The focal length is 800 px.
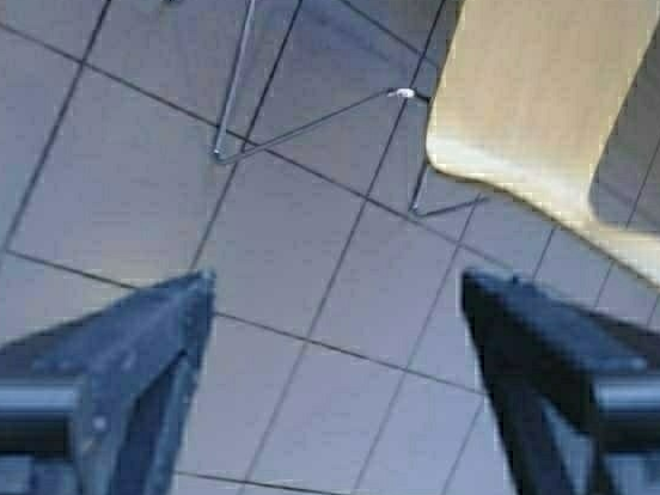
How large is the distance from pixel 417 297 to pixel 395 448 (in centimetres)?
29.3

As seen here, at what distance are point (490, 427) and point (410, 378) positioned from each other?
0.267 metres

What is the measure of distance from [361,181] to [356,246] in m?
0.110

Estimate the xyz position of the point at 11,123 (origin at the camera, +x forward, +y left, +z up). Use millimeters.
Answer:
(1067, 422, 164)

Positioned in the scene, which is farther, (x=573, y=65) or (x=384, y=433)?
(x=384, y=433)

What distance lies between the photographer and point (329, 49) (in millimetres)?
1232

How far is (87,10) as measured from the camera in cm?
108.7

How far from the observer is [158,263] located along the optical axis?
1.195m

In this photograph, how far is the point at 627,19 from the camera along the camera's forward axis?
3.328 ft

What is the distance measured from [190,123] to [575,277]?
0.906 meters

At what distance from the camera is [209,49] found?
113.3 centimetres

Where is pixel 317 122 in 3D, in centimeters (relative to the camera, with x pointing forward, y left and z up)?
(121.5, 1.9, 19.1)

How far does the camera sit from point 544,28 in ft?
3.083

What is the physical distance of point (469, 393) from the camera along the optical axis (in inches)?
61.01

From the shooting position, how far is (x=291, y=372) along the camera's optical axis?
1303mm

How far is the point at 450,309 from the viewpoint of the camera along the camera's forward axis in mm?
1477

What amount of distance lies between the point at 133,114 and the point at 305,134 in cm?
26.0

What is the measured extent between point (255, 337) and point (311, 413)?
0.615ft

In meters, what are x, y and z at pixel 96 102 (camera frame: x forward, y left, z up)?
(1.122, 0.326, 0.203)

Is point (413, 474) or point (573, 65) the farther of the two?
point (413, 474)
